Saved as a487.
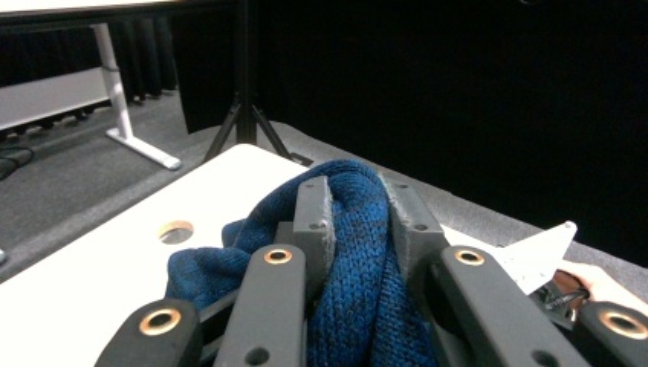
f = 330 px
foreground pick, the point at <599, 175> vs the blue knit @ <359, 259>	The blue knit @ <359, 259>.
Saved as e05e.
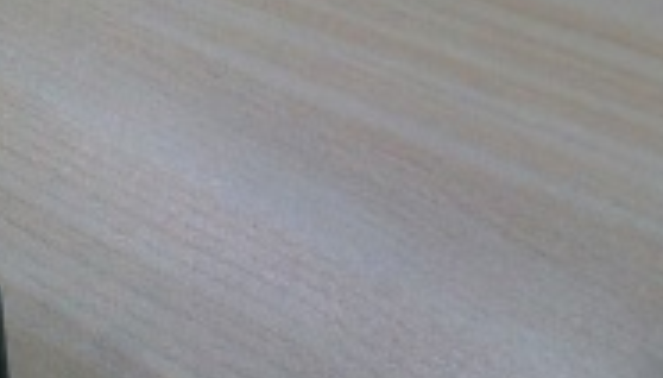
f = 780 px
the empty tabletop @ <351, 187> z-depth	0.12 metres.
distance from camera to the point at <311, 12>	0.14 metres.
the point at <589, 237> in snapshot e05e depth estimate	0.12 metres.
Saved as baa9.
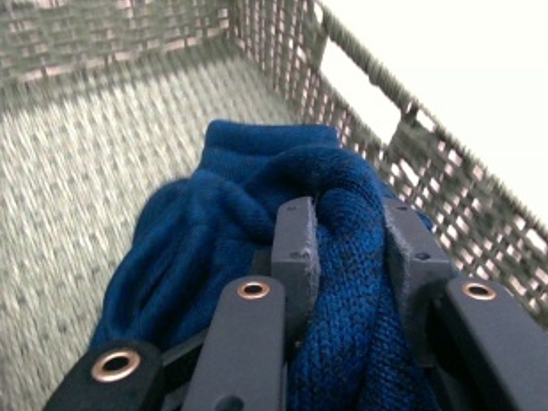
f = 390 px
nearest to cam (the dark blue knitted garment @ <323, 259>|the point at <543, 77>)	The dark blue knitted garment @ <323, 259>.
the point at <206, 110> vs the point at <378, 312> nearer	The point at <378, 312>.
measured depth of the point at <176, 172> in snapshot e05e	0.12 metres.
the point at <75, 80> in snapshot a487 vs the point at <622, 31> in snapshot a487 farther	The point at <75, 80> in snapshot a487.
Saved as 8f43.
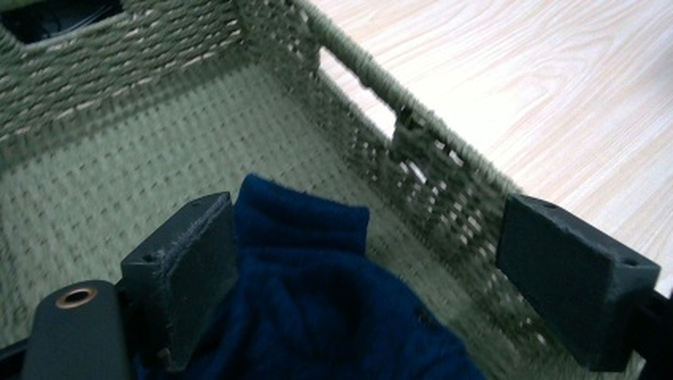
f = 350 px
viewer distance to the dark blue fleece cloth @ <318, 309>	0.16 metres.
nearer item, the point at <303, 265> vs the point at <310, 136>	The point at <303, 265>.
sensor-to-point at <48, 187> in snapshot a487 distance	1.42 metres.
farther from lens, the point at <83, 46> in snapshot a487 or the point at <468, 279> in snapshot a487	The point at <83, 46> in snapshot a487.
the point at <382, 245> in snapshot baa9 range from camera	0.09 metres.
